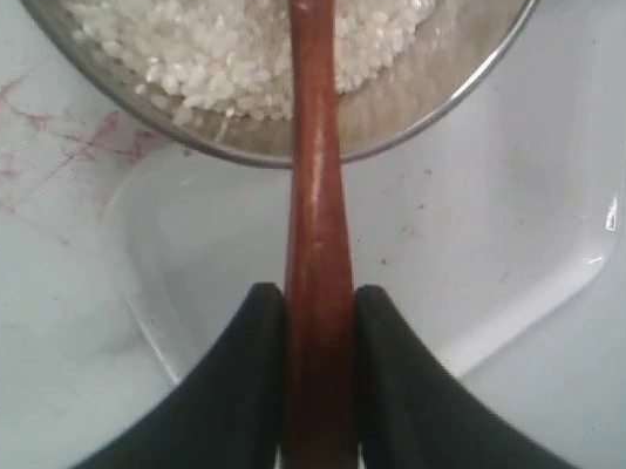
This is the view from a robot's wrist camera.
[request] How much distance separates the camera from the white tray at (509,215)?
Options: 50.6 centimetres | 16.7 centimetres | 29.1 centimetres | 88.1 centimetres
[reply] 29.1 centimetres
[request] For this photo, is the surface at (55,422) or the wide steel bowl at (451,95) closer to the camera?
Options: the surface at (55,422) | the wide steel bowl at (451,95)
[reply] the wide steel bowl at (451,95)
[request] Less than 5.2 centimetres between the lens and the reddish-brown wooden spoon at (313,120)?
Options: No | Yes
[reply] No
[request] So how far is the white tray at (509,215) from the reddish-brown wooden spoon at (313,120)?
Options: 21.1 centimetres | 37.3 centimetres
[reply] 21.1 centimetres
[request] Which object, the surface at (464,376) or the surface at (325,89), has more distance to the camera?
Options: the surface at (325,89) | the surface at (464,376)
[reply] the surface at (464,376)
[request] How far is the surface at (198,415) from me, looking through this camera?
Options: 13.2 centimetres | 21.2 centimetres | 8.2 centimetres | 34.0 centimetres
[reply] 8.2 centimetres
